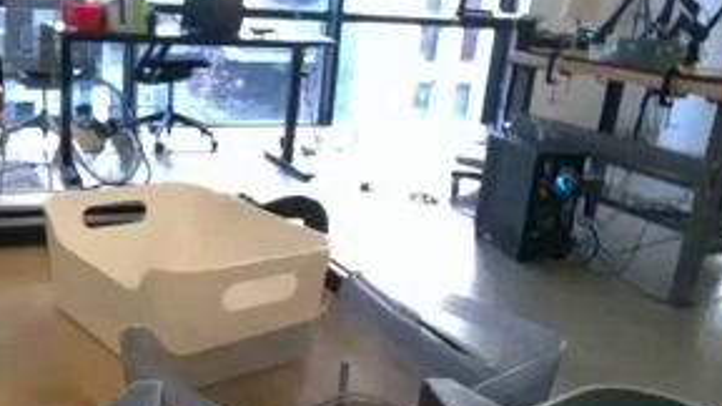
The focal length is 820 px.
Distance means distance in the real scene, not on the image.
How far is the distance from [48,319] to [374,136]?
425.8 cm

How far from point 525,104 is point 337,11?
3.998 feet

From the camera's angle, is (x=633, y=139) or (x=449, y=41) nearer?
(x=633, y=139)

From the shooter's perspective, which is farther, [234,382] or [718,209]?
[718,209]

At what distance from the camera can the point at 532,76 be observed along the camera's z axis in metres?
4.031

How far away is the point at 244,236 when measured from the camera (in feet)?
2.044

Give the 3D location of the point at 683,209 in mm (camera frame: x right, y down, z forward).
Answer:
(1362, 40, 3763)

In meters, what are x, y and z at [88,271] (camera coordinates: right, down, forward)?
(-0.184, 0.046, 0.530)

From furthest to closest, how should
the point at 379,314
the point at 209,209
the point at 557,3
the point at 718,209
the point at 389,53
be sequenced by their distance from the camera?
the point at 389,53, the point at 557,3, the point at 718,209, the point at 209,209, the point at 379,314

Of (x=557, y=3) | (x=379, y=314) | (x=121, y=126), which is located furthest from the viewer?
(x=557, y=3)

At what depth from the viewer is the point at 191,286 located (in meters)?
0.481

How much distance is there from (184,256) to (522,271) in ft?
10.063

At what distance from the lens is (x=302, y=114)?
4.697 meters

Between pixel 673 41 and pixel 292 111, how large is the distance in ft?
6.017

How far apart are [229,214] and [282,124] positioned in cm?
400.0

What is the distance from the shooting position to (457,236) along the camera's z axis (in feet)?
13.142

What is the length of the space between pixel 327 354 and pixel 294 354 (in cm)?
2.3

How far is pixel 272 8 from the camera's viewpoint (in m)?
4.501

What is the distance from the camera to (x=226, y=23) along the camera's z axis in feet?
12.427

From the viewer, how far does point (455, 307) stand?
47.2 centimetres

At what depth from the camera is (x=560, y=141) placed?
3.794 m

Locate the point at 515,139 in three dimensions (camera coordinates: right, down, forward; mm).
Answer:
(671, -277, 3858)

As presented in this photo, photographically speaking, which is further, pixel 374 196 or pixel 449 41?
pixel 449 41
